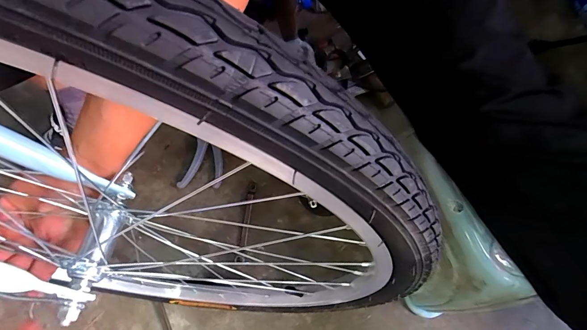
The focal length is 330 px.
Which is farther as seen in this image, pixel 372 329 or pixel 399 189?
pixel 372 329

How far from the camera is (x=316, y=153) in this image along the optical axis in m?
0.11

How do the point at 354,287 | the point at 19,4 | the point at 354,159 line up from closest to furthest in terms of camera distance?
the point at 19,4, the point at 354,159, the point at 354,287

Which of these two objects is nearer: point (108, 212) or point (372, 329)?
point (108, 212)

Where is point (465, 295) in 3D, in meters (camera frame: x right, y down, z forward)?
(0.200, 0.152, 0.380)

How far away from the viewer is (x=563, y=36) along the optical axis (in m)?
0.69

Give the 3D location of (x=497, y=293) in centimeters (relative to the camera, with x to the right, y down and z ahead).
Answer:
(21.6, 13.6, 34.5)

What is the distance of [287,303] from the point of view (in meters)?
0.44

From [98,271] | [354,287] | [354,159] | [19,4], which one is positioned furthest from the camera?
[354,287]

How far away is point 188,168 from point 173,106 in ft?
1.71

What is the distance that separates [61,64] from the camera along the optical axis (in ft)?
0.30

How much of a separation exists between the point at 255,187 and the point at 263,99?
19.85 inches

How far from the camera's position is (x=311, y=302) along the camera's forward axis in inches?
16.33

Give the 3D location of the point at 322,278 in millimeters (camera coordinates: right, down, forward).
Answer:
(32, 124, 359)

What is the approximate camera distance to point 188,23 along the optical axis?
0.273 ft

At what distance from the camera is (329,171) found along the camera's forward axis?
118 mm

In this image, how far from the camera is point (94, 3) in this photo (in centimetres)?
7.5

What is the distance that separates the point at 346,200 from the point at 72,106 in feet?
1.82

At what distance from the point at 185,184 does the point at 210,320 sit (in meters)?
0.24

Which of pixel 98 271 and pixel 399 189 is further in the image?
pixel 98 271

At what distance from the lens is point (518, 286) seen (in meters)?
0.34
